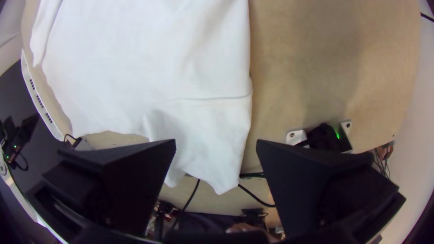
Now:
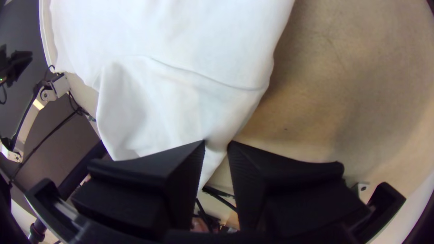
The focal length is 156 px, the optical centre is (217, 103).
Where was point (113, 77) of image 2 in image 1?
[154, 119]
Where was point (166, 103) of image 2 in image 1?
[199, 121]
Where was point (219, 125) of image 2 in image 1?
[236, 119]
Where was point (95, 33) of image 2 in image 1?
[123, 93]
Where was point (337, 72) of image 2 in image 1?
[283, 68]
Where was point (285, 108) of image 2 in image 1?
[266, 96]
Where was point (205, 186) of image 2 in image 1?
[240, 174]
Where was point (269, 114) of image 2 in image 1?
[259, 103]
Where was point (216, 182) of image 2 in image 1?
[246, 166]
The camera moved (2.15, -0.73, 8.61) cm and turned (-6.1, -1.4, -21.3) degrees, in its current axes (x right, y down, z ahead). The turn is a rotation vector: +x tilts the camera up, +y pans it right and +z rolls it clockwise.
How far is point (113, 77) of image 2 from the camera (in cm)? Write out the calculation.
Same point in image 1: (154, 119)
Lens distortion: too large to triangulate
Depth ≈ 13.5 cm
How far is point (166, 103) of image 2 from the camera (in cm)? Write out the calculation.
Same point in image 1: (199, 121)
Lens distortion: small
Corrected for the turn = (199, 121) rotated by (6.1, 1.4, 21.3) degrees = (201, 98)
Shift in x = 201 - 166 = 35 px
Pixels from centre = 201 - 217 = -16 px
Depth = (focal length × move right - pixels from centre × move ahead) / shift = (156 × 2.15 - (-16) × 8.61) / 35 = (335.4 - (-137.76)) / 35 = 473.16 / 35 = 13.5 cm
